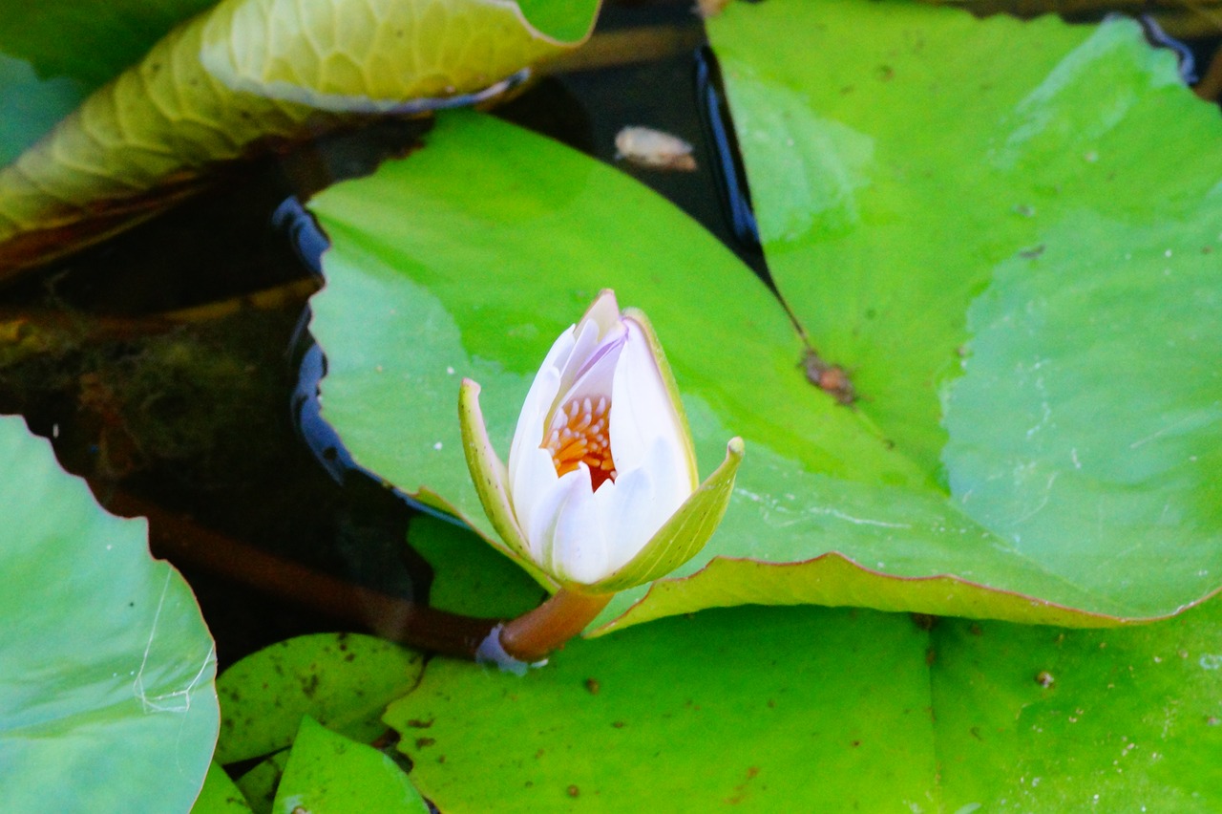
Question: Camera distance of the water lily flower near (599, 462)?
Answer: 23.0 cm.

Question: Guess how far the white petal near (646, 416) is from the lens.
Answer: Close to 21.6 cm.

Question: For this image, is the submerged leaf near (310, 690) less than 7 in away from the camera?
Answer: No

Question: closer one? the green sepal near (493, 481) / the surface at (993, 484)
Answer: the green sepal near (493, 481)

